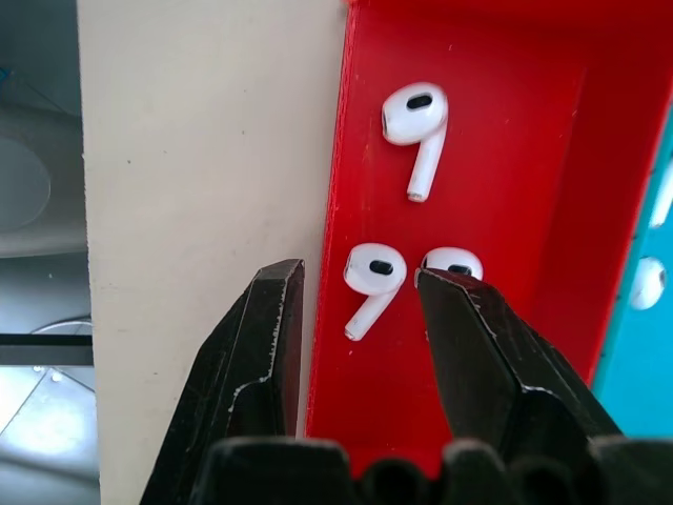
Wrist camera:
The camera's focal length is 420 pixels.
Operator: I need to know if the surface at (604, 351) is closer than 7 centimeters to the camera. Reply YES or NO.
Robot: NO
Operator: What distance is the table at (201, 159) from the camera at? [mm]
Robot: The depth of the table at (201, 159) is 117 millimeters.
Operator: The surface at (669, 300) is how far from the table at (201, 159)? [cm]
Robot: The actual distance between the table at (201, 159) and the surface at (669, 300) is close to 15.2 centimeters.
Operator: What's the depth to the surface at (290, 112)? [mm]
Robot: In camera coordinates, the surface at (290, 112) has a depth of 115 millimeters.
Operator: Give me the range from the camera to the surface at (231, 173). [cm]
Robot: The surface at (231, 173) sits 11.8 centimeters from the camera.
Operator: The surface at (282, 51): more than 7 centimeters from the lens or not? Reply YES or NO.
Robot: YES
